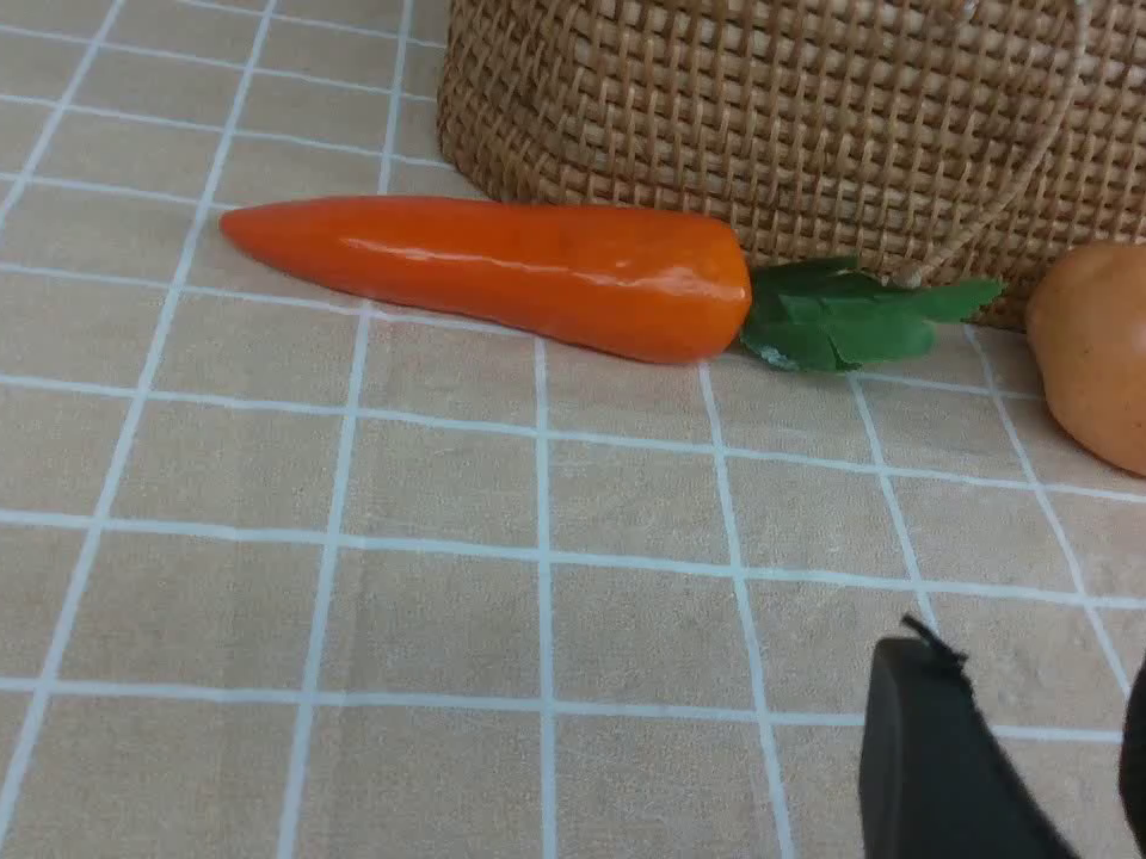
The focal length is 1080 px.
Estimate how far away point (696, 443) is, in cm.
30.9
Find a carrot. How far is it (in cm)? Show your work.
Location: (612, 278)
Edges: (228, 239), (946, 318)
Span in the image = √((946 - 228)² + (318 - 239)²) = 722 px
Actual span ≈ 20.9 cm
Distance = focal length · actual span / span in the image = 1080 · 20.9 / 722 = 31.3 cm
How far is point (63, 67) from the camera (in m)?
0.361
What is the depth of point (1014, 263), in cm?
32.7
